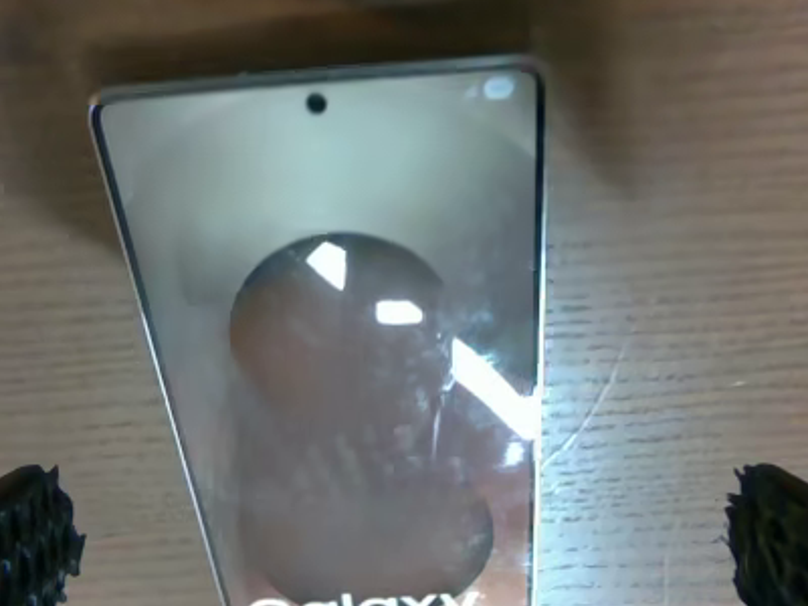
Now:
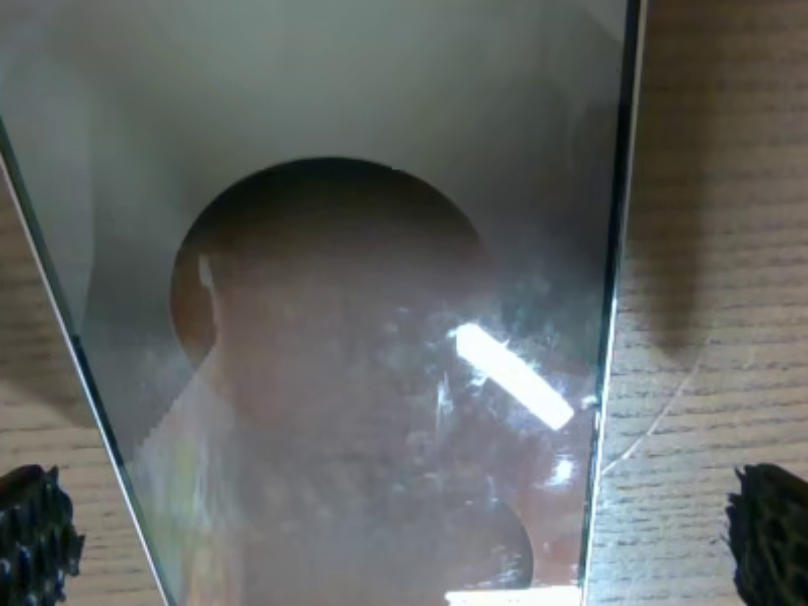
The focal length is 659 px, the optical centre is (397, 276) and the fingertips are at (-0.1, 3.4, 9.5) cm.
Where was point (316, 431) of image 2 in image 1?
[328, 425]
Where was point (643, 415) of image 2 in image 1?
[576, 415]
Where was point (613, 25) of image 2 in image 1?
[527, 146]
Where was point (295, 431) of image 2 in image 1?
[314, 425]
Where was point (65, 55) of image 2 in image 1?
[170, 173]
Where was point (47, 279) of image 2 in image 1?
[146, 321]
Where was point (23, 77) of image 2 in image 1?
[142, 187]
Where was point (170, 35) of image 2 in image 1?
[239, 161]
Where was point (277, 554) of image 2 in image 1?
[300, 522]
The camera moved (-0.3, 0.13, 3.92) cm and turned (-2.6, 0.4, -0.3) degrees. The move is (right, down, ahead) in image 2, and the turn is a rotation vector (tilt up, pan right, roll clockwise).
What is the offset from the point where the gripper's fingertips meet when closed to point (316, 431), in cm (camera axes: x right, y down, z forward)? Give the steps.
Same point in image 1: (328, 425)
Lens distortion: small
Without the rotation = (328, 425) rotated by (2.6, -0.4, 0.3) degrees = (323, 394)
Shift in y = 394 - 431 = -37 px
Pixels from centre = 394 - 276 = 118 px
Depth = (focal length × move down - pixels from centre × move ahead) / shift = (659 × 0.13 - 118 × 3.92) / (-37) = (85.67 - 462.56) / (-37) = -376.89 / (-37) = 10.2 cm
Right of the camera = (x - centre x) × depth / focal length = (316 - 397) × 10.2 / 659 = -1.3 cm
Down from the camera = (y - centre y) × depth / focal length = (431 - 276) × 10.2 / 659 = 2.4 cm
Offset = (right, down, depth) - fingertips = (-1.3, 2.4, 10.2) - (-0.1, 3.4, 9.5) = (-1.2, -1.0, 0.7) cm
Would closing now pinch that exact spot? maybe
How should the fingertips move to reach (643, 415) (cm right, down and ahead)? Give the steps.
Same point in image 1: (576, 415)
Lens distortion: small
Without the rotation = (576, 415) rotated by (2.6, -0.4, 0.3) degrees = (569, 385)
Shift in x = 569 - 643 = -74 px
Pixels from centre = 569 - 397 = 172 px
Depth = (focal length × move right - pixels from centre × move ahead) / shift = (659 × (-0.3) - 172 × 3.92) / (-74) = (-197.7 - 674.24) / (-74) = -871.94 / (-74) = 11.8 cm
Right of the camera = (x - centre x) × depth / focal length = (643 - 397) × 11.8 / 659 = 4.4 cm
Down from the camera = (y - centre y) × depth / focal length = (415 - 276) × 11.8 / 659 = 2.5 cm
Offset = (right, down, depth) - fingertips = (4.4, 2.5, 11.8) - (-0.1, 3.4, 9.5) = (4.5, -0.9, 2.3) cm
Would closing now pinch that exact spot? no
